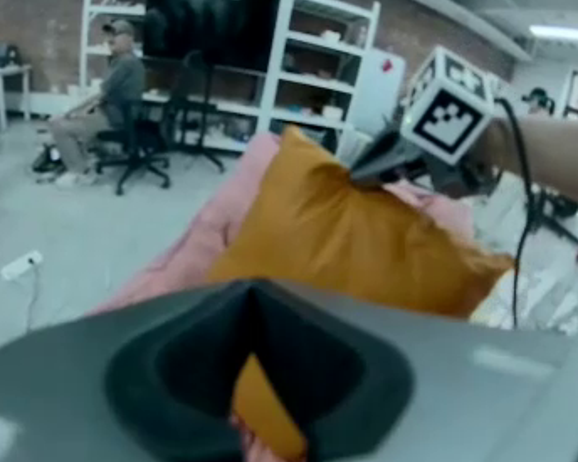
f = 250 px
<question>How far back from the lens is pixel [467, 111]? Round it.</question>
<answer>Approximately 0.19 m.</answer>
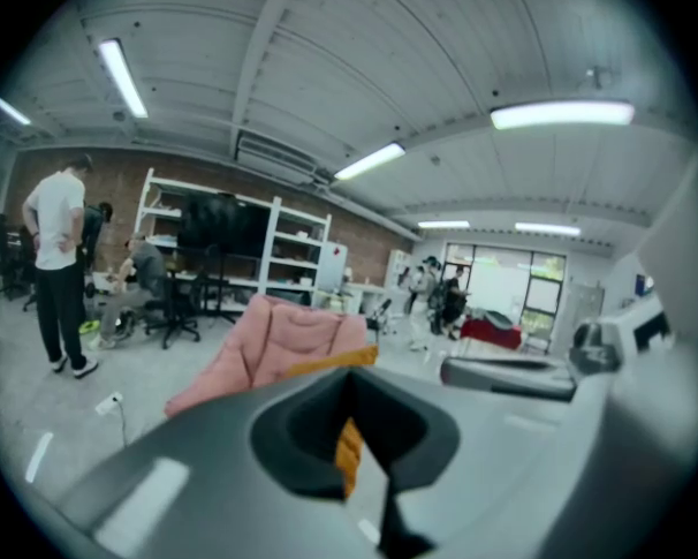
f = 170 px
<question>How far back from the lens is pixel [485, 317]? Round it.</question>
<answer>Approximately 1.96 m.</answer>
